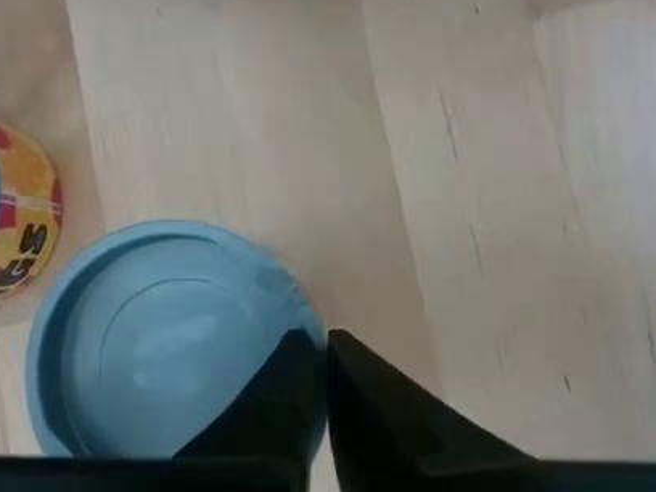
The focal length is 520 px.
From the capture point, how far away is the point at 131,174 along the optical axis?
162 millimetres

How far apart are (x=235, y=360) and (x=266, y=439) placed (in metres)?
0.053

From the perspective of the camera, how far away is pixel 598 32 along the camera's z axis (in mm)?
159

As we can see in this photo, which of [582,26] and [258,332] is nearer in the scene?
[258,332]

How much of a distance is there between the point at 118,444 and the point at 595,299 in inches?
5.22

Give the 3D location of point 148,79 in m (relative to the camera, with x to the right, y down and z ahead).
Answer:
(-0.058, -0.054, 0.164)

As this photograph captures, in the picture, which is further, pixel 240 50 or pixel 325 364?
pixel 240 50

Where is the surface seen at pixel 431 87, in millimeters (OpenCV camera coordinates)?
(30, -47, 160)

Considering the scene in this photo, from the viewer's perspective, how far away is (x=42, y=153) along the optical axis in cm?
15.8

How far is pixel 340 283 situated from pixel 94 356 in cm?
7.4

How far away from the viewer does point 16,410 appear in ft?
0.521

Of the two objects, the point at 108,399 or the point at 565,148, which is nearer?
the point at 108,399

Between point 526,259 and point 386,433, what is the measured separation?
0.105m

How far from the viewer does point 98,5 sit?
6.52 inches

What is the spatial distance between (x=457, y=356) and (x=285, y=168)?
75 mm

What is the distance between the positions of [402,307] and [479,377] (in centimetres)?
2.9

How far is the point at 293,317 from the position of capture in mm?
108

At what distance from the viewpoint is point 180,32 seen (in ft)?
0.538

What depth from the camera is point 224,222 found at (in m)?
0.160

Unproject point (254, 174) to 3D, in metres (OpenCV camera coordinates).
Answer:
(-0.023, -0.022, 0.161)

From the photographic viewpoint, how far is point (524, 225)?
0.157 metres
